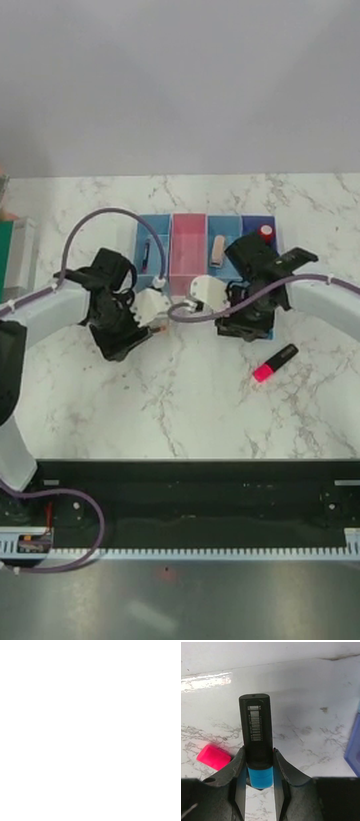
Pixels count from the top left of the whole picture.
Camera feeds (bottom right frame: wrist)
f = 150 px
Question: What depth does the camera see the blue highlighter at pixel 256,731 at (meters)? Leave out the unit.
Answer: 0.12

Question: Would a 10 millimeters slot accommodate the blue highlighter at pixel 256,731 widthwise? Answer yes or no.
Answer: No

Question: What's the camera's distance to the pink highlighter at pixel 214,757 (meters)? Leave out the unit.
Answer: 0.17

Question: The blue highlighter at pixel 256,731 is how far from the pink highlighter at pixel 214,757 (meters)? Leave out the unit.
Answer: 0.07

